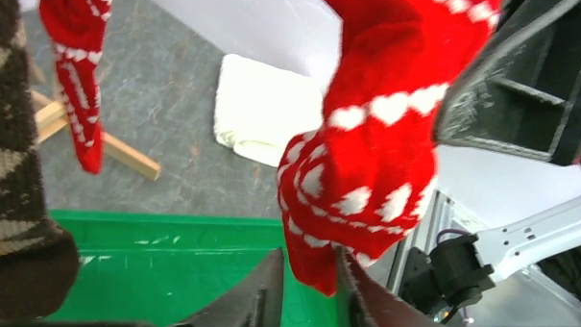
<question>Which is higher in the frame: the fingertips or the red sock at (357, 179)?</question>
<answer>The red sock at (357, 179)</answer>
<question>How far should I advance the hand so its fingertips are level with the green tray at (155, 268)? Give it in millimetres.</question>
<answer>About 147 millimetres</answer>
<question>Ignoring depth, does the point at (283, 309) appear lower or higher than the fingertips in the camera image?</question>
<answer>Lower</answer>
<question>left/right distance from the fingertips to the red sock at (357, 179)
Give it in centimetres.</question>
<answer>1.5 centimetres to the right</answer>
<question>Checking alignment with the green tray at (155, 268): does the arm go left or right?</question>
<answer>Left</answer>
